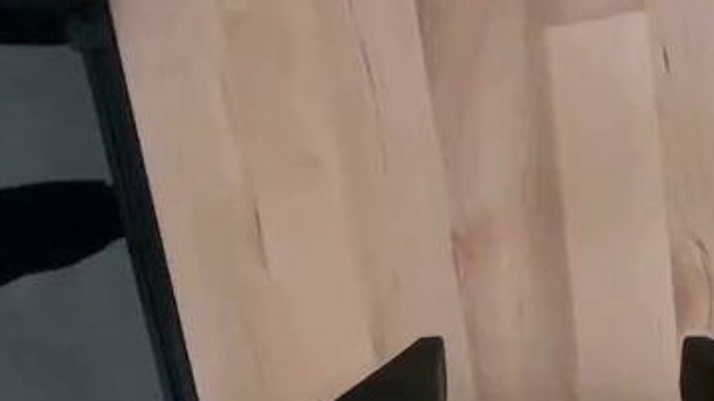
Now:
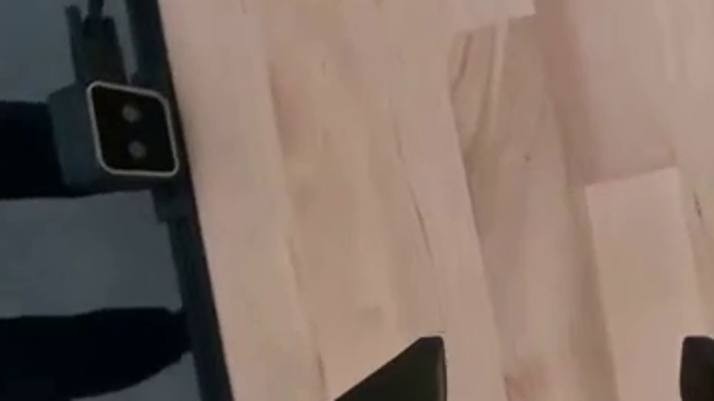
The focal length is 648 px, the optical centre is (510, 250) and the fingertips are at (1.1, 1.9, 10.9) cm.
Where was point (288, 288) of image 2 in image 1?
[220, 131]
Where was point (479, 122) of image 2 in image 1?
out of view
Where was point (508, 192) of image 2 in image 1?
[464, 30]
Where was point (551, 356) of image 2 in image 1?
[500, 211]
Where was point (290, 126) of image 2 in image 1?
out of view
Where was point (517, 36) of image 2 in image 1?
out of view
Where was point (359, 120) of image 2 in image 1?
out of view
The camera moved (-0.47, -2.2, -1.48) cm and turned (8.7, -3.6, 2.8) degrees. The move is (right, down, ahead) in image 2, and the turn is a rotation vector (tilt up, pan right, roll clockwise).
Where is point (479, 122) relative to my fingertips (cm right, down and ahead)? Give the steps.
Same point in image 1: out of view, so can't triangulate
Depth ≈ 29.2 cm
Right of the camera = (x − centre x) × depth ÷ focal length = (479 − 510) × 29.2 ÷ 648 = -1.4 cm
Down from the camera = (y − centre y) × depth ÷ focal length = (122 − 250) × 29.2 ÷ 648 = -5.8 cm
From the fingertips = (right, down, depth) − fingertips = (-1.4, -5.8, 29.2) − (1.1, 1.9, 10.9) = (-2.5, -7.7, 18.3) cm
Between the fingers? no
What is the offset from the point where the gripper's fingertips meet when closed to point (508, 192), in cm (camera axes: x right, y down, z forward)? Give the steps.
Same point in image 1: (464, 30)
Lens distortion: small
Corrected for the turn = (464, 30) rotated by (-8.7, 3.6, -2.8) degrees = (498, 137)
Parallax in y = 137 − 192 = -55 px
Pixels from centre = 137 − 250 = -113 px
Depth = (focal length × move down − pixels from centre × move ahead) ÷ parallax = (648 × (-2.2) − (-113) × (-1.48)) ÷ (-55) = (-1425.6 − 167.24) ÷ (-55) = -1592.84 ÷ (-55) = 29.0 cm
Right of the camera = (x − centre x) × depth ÷ focal length = (508 − 510) × 29.0 ÷ 648 = -0.1 cm
Down from the camera = (y − centre y) × depth ÷ focal length = (192 − 250) × 29.0 ÷ 648 = -2.6 cm
From the fingertips = (right, down, depth) − fingertips = (-0.1, -2.6, 29.0) − (1.1, 1.9, 10.9) = (-1.2, -4.5, 18.1) cm
Between the fingers? no
